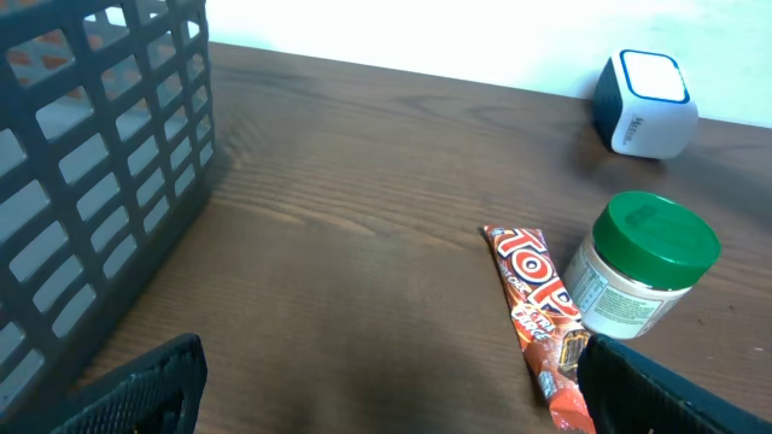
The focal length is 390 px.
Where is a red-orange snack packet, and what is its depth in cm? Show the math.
Position in the image: (553, 335)
Opposite edges: (518, 336), (579, 316)
Size in pixels = sqrt((579 - 518)^2 + (336 - 316)^2) = 64 px
True size ≈ 4.1 cm
Distance = focal length * true size / size in pixels = 390 * 4.1 / 64 = 25.0 cm
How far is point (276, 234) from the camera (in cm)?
31.1
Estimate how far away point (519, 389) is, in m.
0.239
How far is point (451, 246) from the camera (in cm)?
32.3
